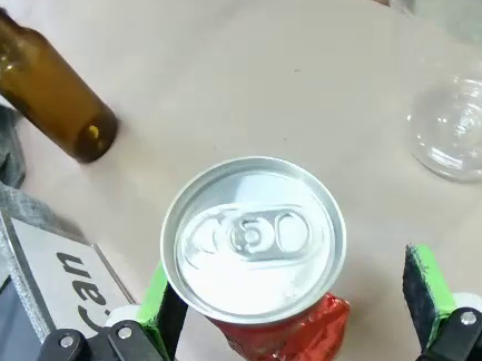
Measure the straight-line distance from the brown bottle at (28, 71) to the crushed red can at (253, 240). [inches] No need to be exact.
9 inches
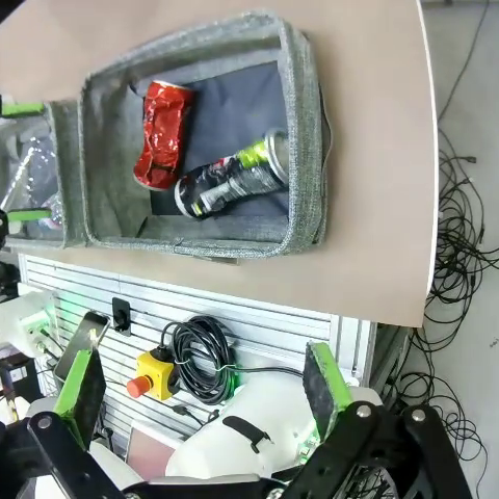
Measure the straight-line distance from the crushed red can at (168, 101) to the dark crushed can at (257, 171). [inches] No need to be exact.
5 inches
